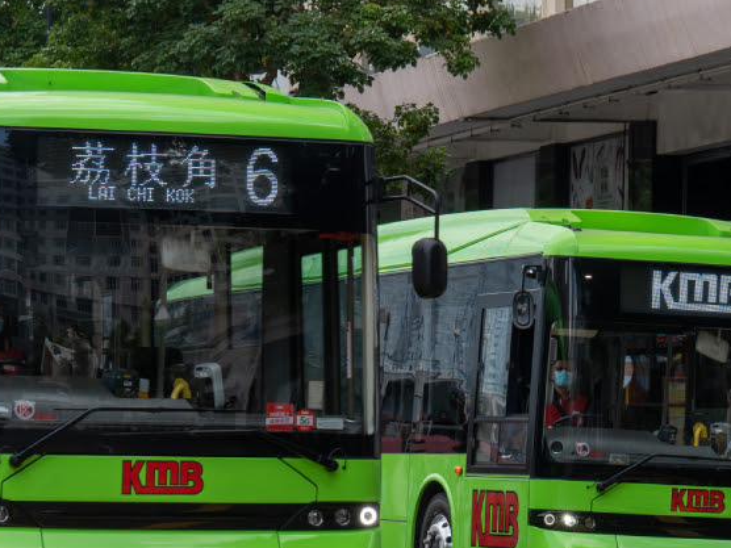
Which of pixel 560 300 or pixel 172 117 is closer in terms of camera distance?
pixel 172 117

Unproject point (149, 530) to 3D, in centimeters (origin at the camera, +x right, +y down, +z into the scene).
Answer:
(-107, 127, 1263)

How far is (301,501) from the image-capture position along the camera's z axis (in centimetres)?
1294

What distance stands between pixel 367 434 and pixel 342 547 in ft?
1.95

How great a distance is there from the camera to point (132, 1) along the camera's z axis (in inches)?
1190

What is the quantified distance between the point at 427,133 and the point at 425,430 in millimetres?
14723

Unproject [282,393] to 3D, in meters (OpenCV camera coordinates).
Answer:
(-0.42, 0.60, 12.87)

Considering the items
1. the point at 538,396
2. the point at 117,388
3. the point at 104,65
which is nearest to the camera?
the point at 117,388

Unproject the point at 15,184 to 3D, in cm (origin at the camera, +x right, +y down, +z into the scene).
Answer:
(-175, -45, 1270)

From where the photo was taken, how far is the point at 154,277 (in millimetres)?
12747

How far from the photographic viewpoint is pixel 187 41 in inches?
1180

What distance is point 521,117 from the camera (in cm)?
3665

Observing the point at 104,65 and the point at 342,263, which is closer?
the point at 342,263

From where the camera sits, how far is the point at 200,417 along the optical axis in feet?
41.7

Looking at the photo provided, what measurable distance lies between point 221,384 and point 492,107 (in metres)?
23.4

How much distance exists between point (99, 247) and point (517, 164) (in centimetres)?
2755

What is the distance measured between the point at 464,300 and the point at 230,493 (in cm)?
761

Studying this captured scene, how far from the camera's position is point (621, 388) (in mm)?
18468

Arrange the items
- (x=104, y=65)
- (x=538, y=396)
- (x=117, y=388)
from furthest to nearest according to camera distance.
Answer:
(x=104, y=65), (x=538, y=396), (x=117, y=388)

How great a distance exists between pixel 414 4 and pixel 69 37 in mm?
4438

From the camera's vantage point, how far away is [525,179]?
3967 centimetres

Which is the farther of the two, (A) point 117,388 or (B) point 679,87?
(B) point 679,87

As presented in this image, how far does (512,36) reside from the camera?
35.0m
